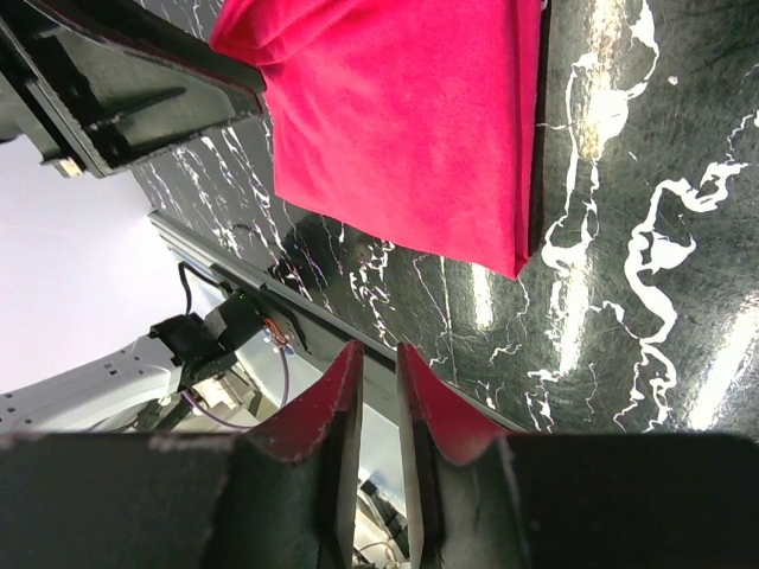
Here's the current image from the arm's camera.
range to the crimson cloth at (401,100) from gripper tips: 4.5 in
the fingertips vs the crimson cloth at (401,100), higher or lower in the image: lower
